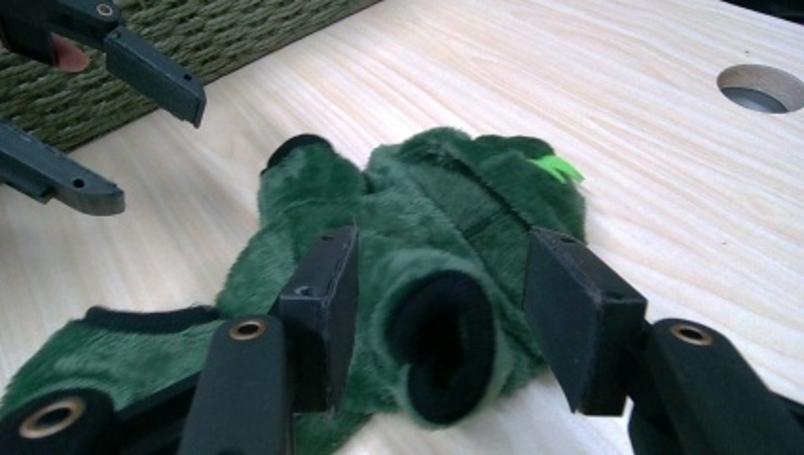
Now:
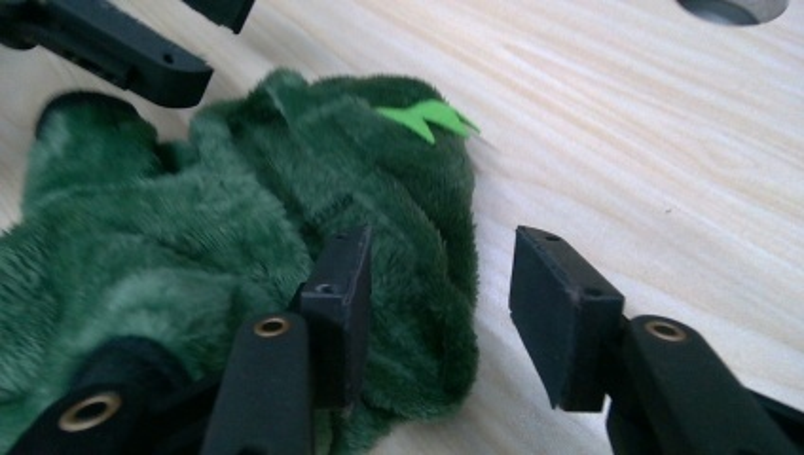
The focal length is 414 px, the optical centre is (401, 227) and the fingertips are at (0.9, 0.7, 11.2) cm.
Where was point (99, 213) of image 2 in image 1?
[325, 217]
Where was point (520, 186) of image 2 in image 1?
[610, 219]
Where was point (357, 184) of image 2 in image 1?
[524, 206]
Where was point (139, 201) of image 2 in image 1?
[360, 210]
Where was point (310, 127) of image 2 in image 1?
[492, 168]
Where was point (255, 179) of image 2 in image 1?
[434, 199]
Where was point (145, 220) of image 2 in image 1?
[366, 223]
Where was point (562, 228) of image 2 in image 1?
[646, 251]
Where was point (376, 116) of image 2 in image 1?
[530, 163]
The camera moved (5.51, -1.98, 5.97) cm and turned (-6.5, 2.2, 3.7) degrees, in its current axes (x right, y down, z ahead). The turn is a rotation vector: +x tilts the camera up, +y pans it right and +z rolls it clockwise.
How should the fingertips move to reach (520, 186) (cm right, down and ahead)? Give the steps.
Same point in image 1: (610, 219)
Lens distortion: small
Corrected for the turn = (610, 219) rotated by (6.5, -2.2, -3.7) degrees = (590, 159)
Parallax in x = 590 - 520 = 70 px
Pixels from centre = 590 - 401 = 189 px
Depth = (focal length · move right - pixels from centre · move ahead) / parallax = (414 · 5.51 - 189 · 5.97) / 70 = (2281.14 - 1128.33) / 70 = 1152.81 / 70 = 16.5 cm
Right of the camera = (x - centre x) · depth / focal length = (520 - 401) · 16.5 / 414 = 4.7 cm
Down from the camera = (y - centre y) · depth / focal length = (186 - 227) · 16.5 / 414 = -1.6 cm
Offset = (right, down, depth) - fingertips = (4.7, -1.6, 16.5) - (0.9, 0.7, 11.2) = (3.8, -2.3, 5.3) cm
Between the fingers? no
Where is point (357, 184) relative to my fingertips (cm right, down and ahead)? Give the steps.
Same point in image 1: (524, 206)
Lens distortion: small
Corrected for the turn = (524, 206) rotated by (6.5, -2.2, -3.7) degrees = (505, 151)
Parallax in x = 505 - 357 = 148 px
Pixels from centre = 505 - 401 = 104 px
Depth = (focal length · move right - pixels from centre · move ahead) / parallax = (414 · 5.51 - 104 · 5.97) / 148 = (2281.14 - 620.88) / 148 = 1660.26 / 148 = 11.2 cm
Right of the camera = (x - centre x) · depth / focal length = (357 - 401) · 11.2 / 414 = -1.2 cm
Down from the camera = (y - centre y) · depth / focal length = (184 - 227) · 11.2 / 414 = -1.2 cm
Offset = (right, down, depth) - fingertips = (-1.2, -1.2, 11.2) - (0.9, 0.7, 11.2) = (-2.1, -1.9, 0.0) cm
Between the fingers? maybe
